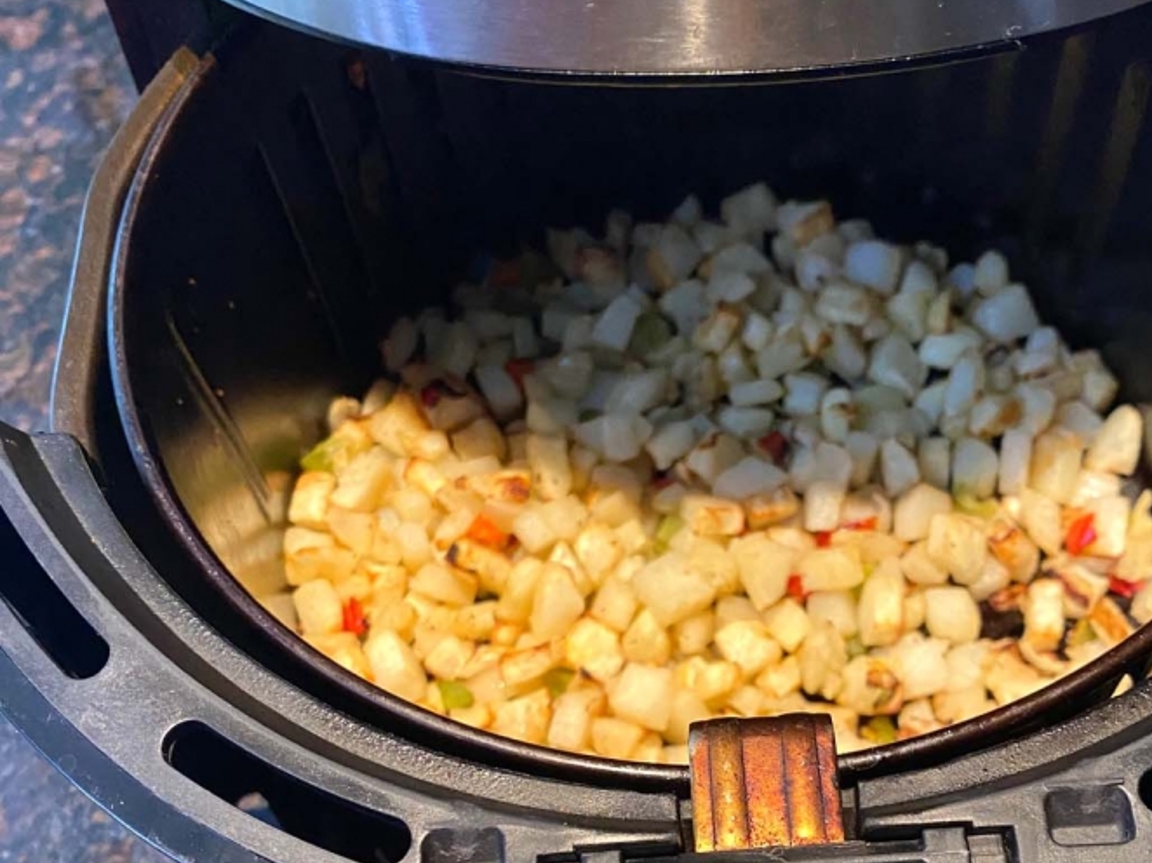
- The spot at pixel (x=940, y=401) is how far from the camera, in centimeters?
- 49.0 cm
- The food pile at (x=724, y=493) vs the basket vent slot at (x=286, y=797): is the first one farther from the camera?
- yep
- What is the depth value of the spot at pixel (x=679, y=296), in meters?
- 0.503 m
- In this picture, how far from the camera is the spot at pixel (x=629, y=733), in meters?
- 0.434 m
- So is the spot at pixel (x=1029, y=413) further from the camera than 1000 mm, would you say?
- nope
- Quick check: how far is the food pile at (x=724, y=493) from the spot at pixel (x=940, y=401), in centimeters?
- 5.9 cm
